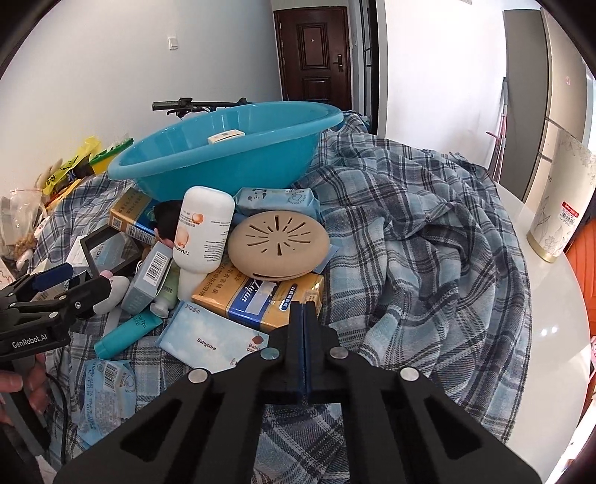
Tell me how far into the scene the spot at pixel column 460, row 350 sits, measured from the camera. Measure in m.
It's about 0.108 m away.
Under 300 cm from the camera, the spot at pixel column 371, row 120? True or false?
True.
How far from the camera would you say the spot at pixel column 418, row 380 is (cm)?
About 5.8 cm from the camera.
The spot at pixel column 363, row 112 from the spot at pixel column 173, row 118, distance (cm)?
Just about 252.3 cm.
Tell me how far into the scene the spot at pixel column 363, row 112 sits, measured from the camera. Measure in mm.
It's about 2626 mm away.
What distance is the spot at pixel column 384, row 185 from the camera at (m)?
Roughly 0.219 m.
